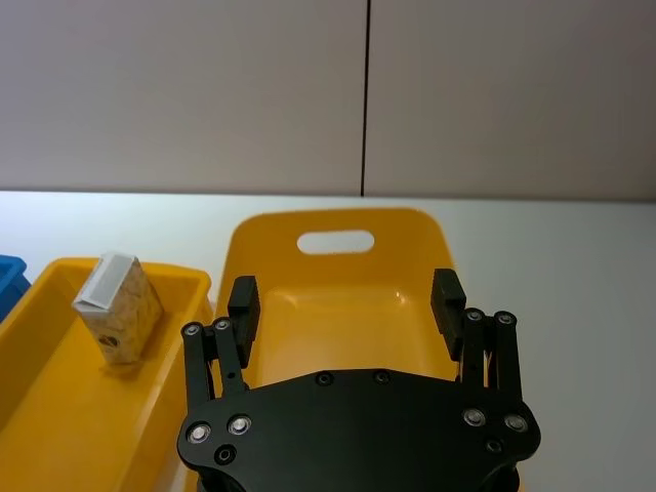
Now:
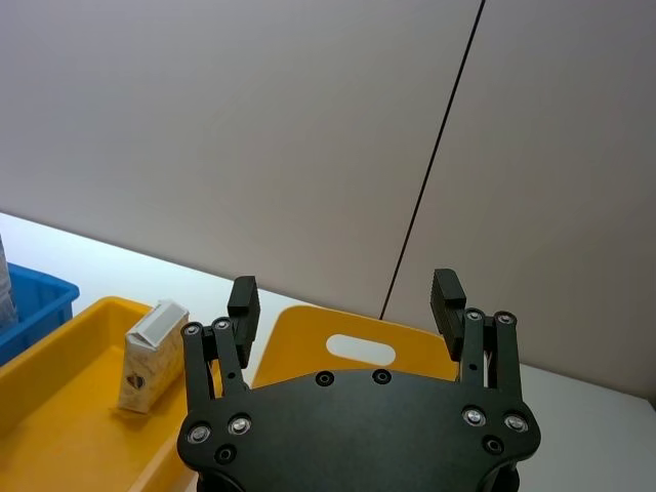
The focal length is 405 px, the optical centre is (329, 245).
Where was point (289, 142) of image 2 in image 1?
[189, 17]
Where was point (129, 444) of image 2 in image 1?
[129, 394]
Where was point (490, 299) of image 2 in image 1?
[471, 143]
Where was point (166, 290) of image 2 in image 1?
[127, 226]
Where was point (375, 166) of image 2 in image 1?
[300, 19]
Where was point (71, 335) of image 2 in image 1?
[31, 307]
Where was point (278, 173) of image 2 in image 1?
[192, 61]
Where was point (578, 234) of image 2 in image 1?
[562, 39]
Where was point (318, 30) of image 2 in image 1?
out of view
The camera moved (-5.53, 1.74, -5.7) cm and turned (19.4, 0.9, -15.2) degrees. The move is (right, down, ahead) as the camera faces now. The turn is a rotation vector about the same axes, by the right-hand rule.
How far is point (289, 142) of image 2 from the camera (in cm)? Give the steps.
Match in image 1: (189, 17)
Lens distortion: small
Corrected for the turn = (189, 17) rotated by (-19.4, -0.9, 15.2) degrees = (240, 147)
Parallax in x = 240 - 289 = -49 px
Pixels from centre = 240 - 329 = -89 px
Depth = (focal length × move right - pixels from centre × move ahead) / parallax = (405 × (-5.53) - (-89) × (-5.7)) / (-49) = (-2239.65 - 507.3) / (-49) = -2746.95 / (-49) = 56.1 cm
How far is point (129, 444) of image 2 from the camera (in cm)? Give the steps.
Match in image 1: (129, 394)
Lens distortion: small
Corrected for the turn = (129, 394) rotated by (-19.4, -0.9, 15.2) degrees = (24, 503)
Parallax in x = 24 - 129 = -105 px
Pixels from centre = 24 - 329 = -305 px
Depth = (focal length × move right - pixels from centre × move ahead) / parallax = (405 × (-5.53) - (-305) × (-5.7)) / (-105) = (-2239.65 - 1738.5) / (-105) = -3978.15 / (-105) = 37.9 cm
